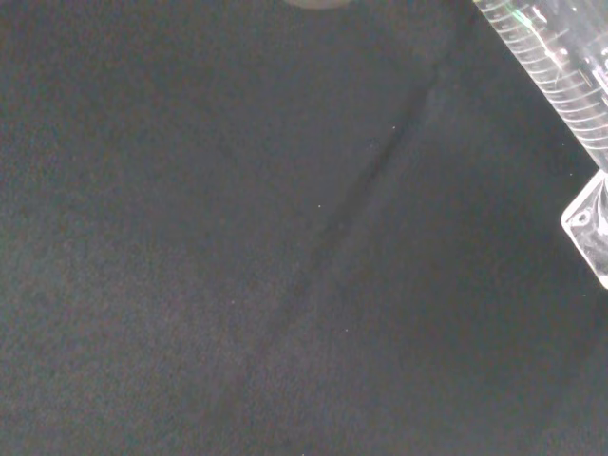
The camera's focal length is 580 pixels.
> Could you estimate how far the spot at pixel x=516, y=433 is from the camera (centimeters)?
40.1 cm.
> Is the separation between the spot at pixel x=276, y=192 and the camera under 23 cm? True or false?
False.
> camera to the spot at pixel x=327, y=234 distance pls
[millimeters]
311 mm.
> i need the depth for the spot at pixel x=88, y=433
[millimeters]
280 mm.
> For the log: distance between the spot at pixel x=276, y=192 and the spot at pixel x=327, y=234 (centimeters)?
3.8 cm.
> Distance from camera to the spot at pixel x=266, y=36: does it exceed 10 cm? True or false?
True.
